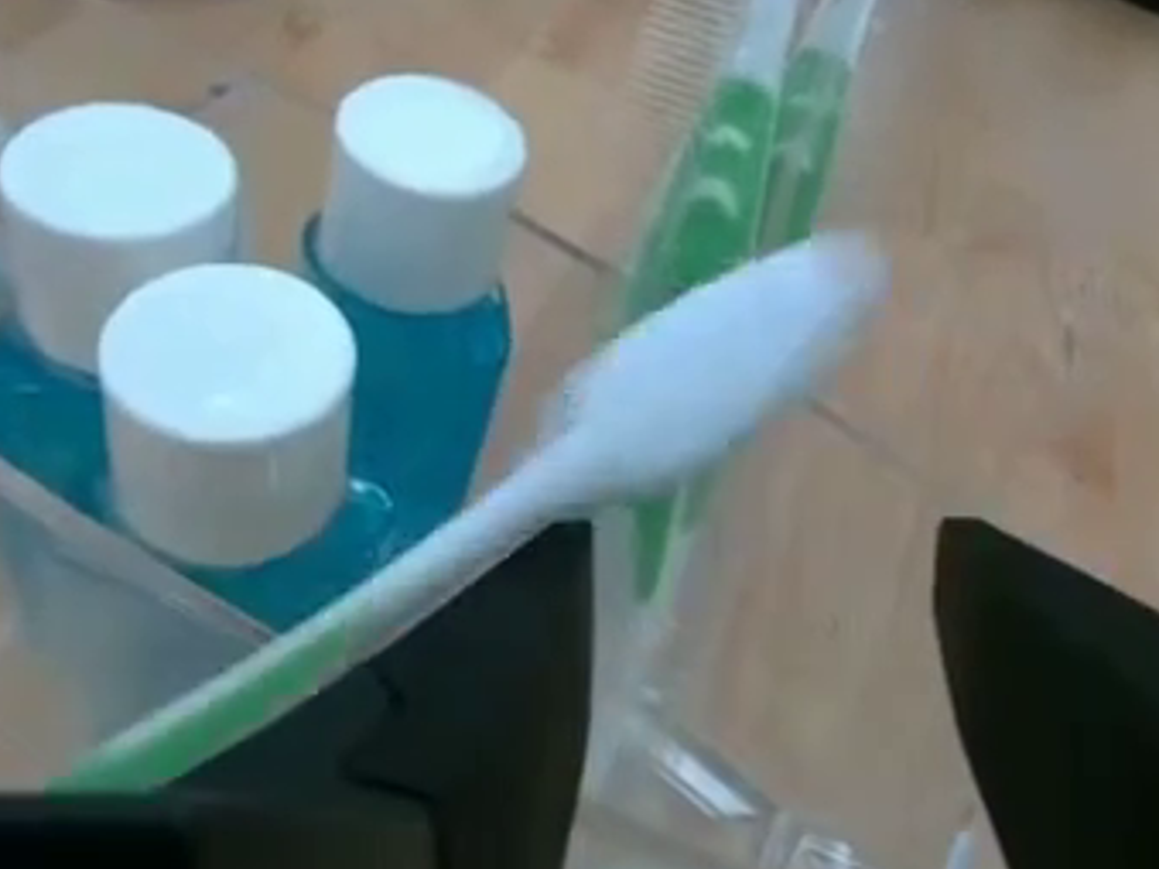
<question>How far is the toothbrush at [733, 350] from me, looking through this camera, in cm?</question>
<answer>Roughly 11.7 centimeters from the viewpoint.</answer>
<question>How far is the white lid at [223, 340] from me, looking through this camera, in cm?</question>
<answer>Close to 10.2 centimeters.</answer>
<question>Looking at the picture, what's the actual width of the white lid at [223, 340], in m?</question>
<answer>About 0.020 meters.</answer>
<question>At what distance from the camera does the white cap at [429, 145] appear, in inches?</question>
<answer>The white cap at [429, 145] sits about 5.0 inches away.</answer>
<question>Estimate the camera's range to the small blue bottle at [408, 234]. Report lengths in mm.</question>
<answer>Maybe 126 millimeters.</answer>
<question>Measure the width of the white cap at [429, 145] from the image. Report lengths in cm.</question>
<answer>I'd put it at 2.1 centimeters.</answer>
